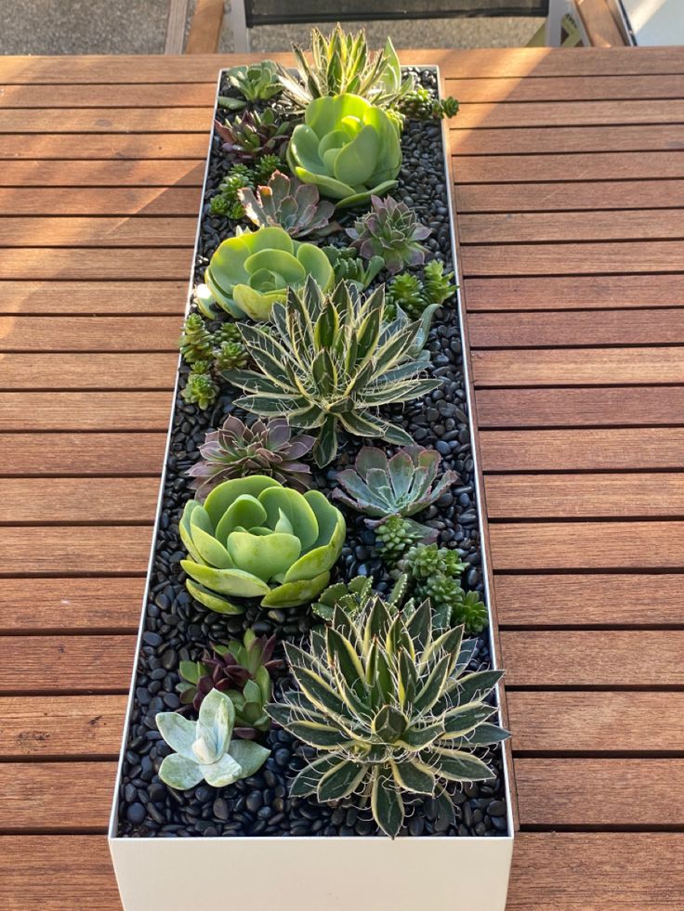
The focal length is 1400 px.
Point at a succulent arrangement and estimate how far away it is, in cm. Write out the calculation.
Pixel: (302, 410)
Edges: (313, 32), (335, 800)
Size in pixels = sqrt((335 - 313)**2 + (800 - 32)**2) = 768 px
Physical size ~ 47.2 cm
Distance from the camera = focal length * physical size / size in pixels = 1400 * 47.2 / 768 = 86.0 cm
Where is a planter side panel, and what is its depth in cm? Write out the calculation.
Pixel: (313, 874)
Edges: (118, 874), (506, 874)
Size in pixels = 506 - 118 = 388 px
Physical size ~ 20.1 cm
Distance from the camera = focal length * physical size / size in pixels = 1400 * 20.1 / 388 = 72.5 cm
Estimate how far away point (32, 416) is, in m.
1.031
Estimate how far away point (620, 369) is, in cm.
105.4
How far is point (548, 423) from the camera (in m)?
1.016
